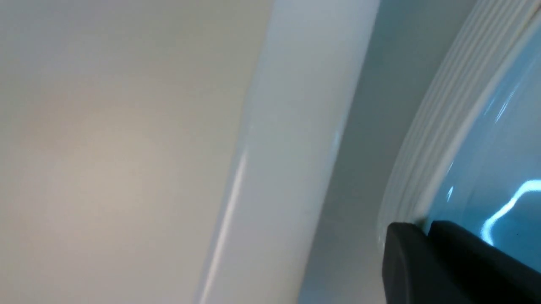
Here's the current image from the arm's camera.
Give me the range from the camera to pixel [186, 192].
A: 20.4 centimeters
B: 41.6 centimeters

A: 20.4 centimeters

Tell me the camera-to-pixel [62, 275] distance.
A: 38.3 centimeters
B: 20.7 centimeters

B: 20.7 centimeters

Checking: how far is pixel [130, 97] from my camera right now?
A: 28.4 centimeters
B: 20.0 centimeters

B: 20.0 centimeters

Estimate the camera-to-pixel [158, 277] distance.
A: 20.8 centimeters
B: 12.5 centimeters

A: 20.8 centimeters

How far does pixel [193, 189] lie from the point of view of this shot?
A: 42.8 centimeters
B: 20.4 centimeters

B: 20.4 centimeters

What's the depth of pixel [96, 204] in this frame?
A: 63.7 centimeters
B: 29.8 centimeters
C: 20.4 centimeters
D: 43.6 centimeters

C: 20.4 centimeters

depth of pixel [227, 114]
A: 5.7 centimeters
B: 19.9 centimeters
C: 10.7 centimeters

B: 19.9 centimeters

